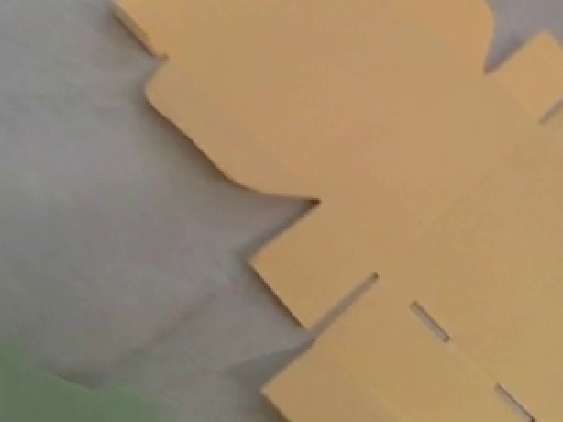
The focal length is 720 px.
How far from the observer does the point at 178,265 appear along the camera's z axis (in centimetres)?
28.1

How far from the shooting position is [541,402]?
11.47 inches

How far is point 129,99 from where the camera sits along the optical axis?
317 mm

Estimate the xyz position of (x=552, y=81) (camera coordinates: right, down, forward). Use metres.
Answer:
(0.153, -0.073, 0.397)

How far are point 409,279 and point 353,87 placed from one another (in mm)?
107

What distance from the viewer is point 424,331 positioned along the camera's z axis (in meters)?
0.295

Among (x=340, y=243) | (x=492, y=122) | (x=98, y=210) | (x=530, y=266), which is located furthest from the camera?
(x=492, y=122)

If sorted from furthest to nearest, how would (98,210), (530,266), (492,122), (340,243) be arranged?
(492,122), (530,266), (340,243), (98,210)

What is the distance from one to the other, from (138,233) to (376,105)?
5.53 inches

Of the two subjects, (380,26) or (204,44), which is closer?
(204,44)

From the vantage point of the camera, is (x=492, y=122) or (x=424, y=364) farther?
(x=492, y=122)

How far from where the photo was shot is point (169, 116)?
0.316m

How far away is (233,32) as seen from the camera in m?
0.356

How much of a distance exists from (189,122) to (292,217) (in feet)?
0.206

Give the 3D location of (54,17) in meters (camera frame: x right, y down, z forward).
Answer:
(-0.105, -0.090, 0.330)

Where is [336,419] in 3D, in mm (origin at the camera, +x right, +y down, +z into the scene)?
(20, 74, 264)

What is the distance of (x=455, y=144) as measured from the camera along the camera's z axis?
1.173 ft

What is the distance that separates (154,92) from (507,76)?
0.198 meters

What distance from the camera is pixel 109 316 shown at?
262mm

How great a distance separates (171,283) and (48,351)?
0.050m

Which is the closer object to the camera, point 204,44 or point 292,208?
point 292,208

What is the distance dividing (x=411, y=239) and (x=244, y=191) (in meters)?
0.076

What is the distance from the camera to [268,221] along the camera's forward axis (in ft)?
0.994
